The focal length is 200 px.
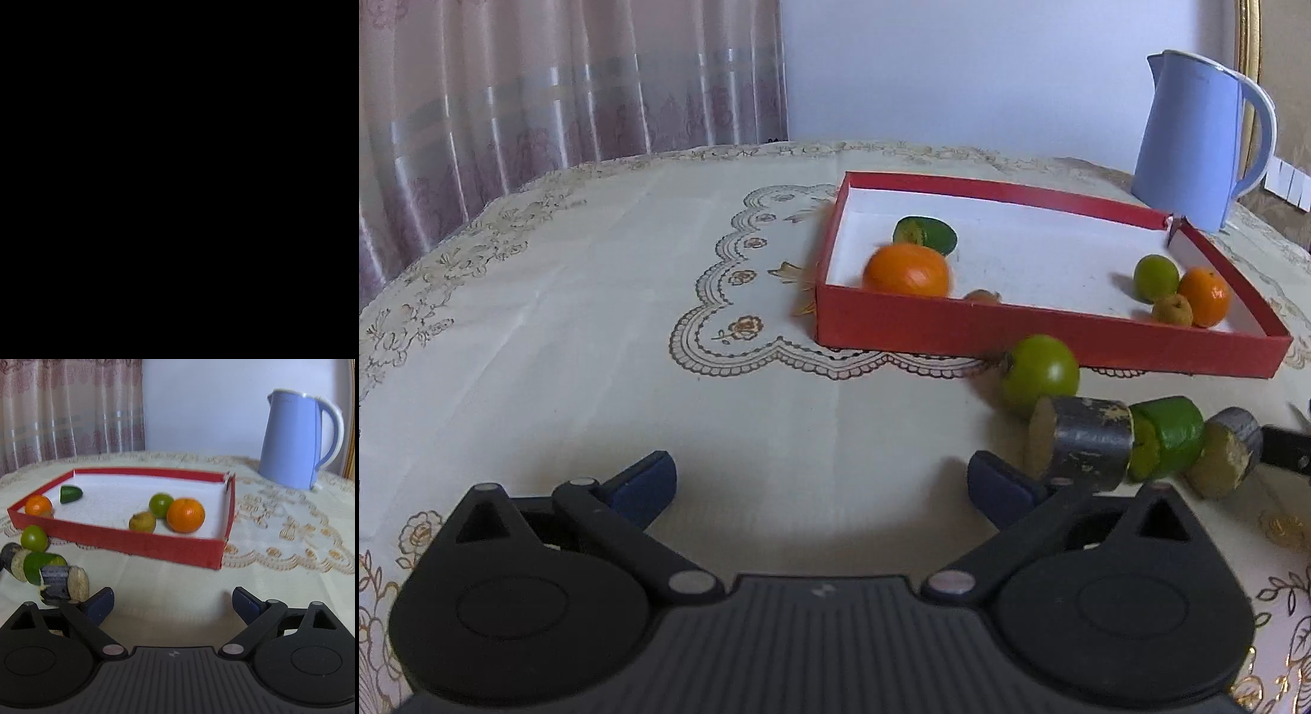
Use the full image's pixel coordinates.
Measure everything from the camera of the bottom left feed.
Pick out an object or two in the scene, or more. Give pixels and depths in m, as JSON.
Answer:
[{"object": "blue kettle", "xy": [298, 441], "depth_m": 0.351}, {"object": "red tray", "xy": [126, 539], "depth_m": 0.191}, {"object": "green fruit", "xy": [34, 538], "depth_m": 0.188}]

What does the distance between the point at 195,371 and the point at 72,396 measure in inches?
26.40

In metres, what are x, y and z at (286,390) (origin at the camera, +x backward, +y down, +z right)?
(-0.310, -0.317, 0.237)

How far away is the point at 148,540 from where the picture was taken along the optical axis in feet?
0.607

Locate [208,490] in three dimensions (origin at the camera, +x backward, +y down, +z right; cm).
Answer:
(-32.9, -7.5, 5.1)

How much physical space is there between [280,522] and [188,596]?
18.7cm

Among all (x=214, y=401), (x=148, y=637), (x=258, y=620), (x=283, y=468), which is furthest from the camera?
(x=214, y=401)

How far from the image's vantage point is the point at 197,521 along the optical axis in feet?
0.725

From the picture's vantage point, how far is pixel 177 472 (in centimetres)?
33.4

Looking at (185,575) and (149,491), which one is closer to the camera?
(185,575)

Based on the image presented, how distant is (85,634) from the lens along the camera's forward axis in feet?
0.201

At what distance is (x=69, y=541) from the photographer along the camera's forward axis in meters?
0.222

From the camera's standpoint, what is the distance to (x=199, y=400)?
3.158ft

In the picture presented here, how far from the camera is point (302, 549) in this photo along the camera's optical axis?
214 mm

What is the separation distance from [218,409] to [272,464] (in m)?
0.739

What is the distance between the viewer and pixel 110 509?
0.933ft

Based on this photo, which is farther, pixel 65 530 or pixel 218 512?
pixel 218 512

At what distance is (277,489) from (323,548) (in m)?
0.201
